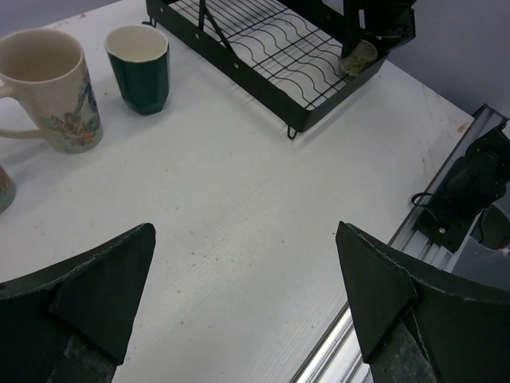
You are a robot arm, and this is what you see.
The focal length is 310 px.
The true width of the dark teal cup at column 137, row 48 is eight centimetres.
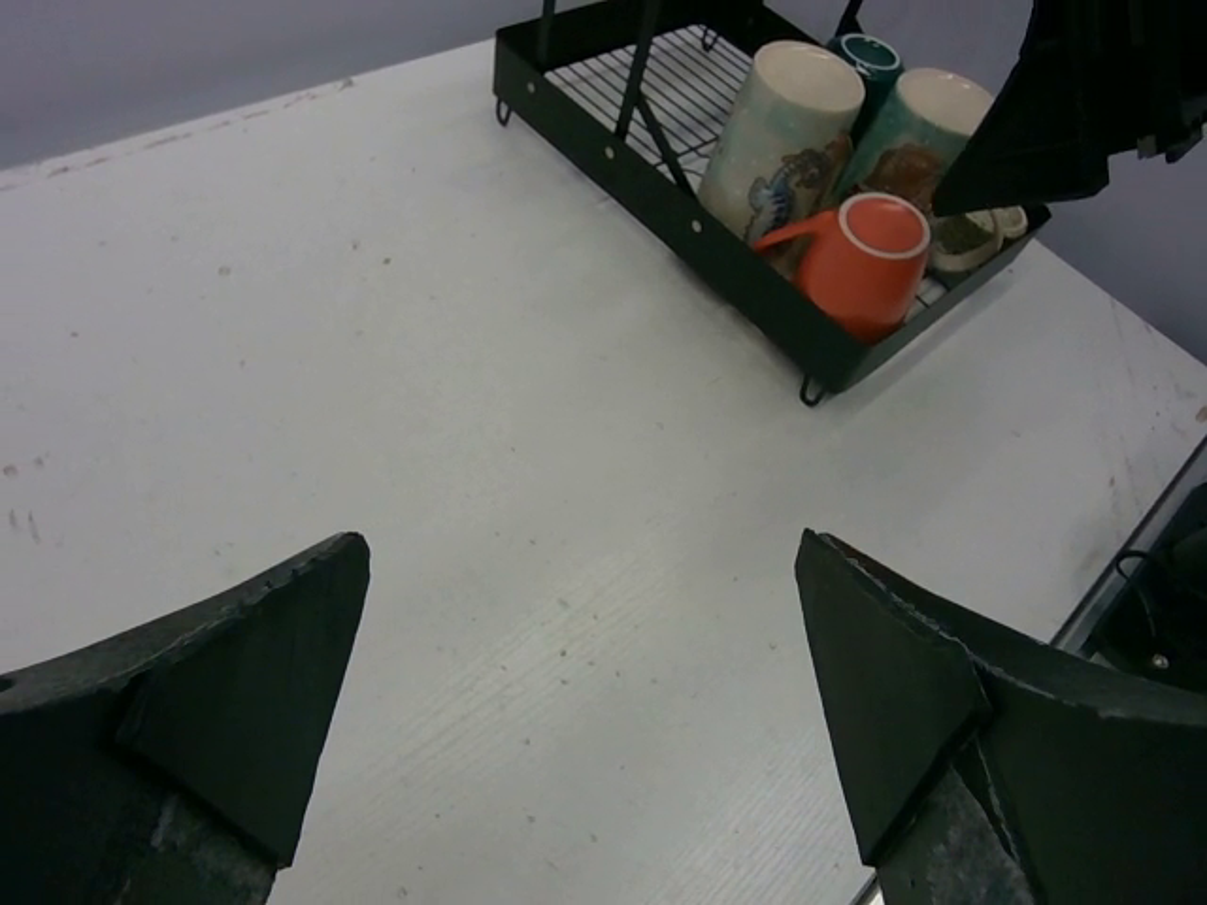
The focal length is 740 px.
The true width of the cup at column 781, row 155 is eight centimetres.
